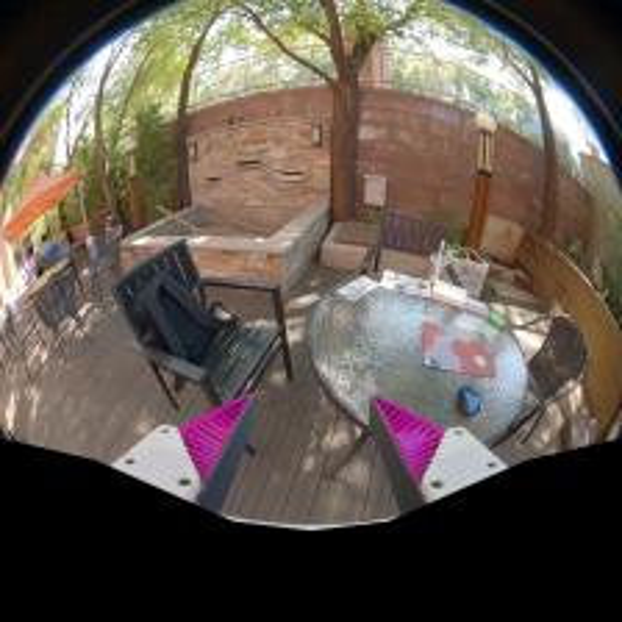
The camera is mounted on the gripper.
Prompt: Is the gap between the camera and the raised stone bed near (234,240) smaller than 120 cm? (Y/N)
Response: N

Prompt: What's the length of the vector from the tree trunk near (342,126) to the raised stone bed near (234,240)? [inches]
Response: 83.6 in

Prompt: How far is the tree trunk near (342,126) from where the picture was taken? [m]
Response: 2.503 m

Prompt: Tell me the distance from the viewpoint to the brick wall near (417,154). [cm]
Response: 269.7 cm

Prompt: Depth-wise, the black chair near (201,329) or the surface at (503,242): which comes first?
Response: The black chair near (201,329)

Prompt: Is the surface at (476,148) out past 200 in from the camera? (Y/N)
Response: N

